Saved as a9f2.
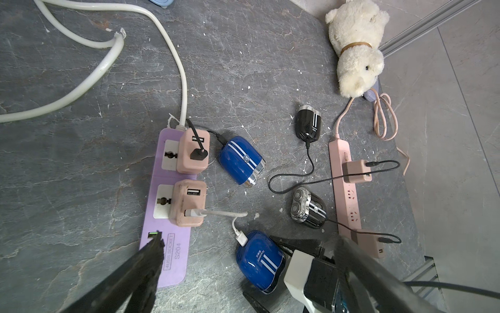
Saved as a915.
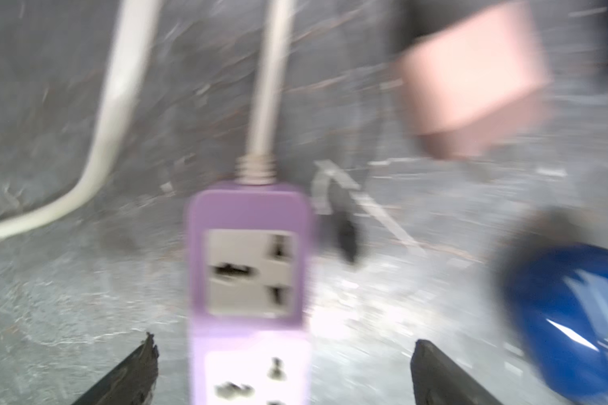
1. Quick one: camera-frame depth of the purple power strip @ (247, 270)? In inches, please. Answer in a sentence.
The purple power strip @ (247, 270) appears at a camera distance of 4.4 in.
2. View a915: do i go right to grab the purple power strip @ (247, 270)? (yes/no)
No.
